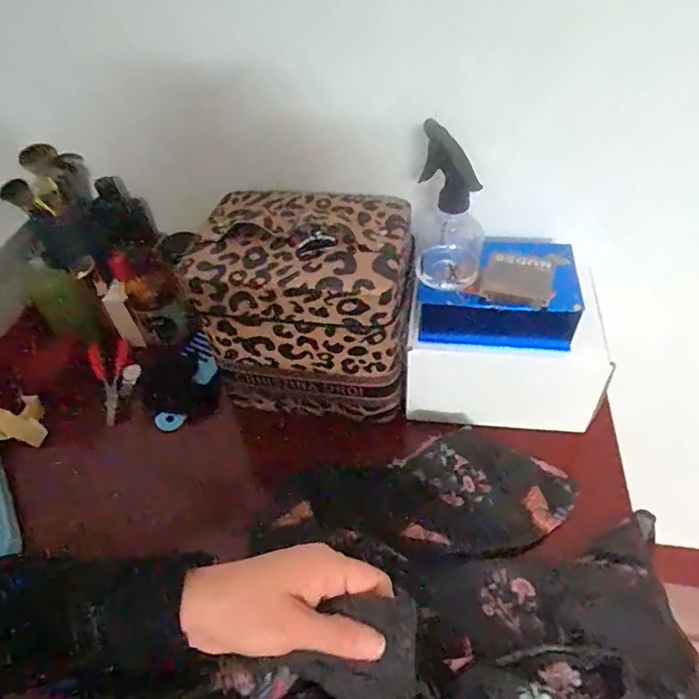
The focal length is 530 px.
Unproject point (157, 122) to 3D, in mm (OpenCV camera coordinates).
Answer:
(-248, -293, 685)

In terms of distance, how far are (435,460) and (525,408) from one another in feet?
0.485

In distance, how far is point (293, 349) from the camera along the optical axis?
1.999 feet

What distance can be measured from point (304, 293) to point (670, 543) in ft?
3.614

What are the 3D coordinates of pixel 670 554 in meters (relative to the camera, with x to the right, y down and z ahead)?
(0.716, 0.459, 1.182)

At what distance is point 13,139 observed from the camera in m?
0.699

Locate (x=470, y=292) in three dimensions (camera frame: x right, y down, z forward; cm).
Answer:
(13.3, -6.3, 58.3)

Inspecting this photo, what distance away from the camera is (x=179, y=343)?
0.759m

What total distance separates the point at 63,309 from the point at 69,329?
1.15 inches

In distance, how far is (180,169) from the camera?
0.789 m

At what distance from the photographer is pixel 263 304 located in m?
0.557

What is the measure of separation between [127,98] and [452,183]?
15.79 inches

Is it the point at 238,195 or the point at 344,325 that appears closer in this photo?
the point at 344,325

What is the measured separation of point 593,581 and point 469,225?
0.387m

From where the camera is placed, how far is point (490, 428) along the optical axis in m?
0.687

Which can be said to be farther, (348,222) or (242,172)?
(242,172)

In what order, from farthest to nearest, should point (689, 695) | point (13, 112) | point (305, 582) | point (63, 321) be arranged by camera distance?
point (63, 321) > point (13, 112) > point (689, 695) > point (305, 582)

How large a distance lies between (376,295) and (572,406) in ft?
0.963

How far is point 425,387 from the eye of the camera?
0.660 meters

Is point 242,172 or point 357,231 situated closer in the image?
point 357,231

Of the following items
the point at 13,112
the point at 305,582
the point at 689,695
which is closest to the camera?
the point at 305,582

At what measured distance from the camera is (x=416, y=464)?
594mm

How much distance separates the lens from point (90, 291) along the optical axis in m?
0.769
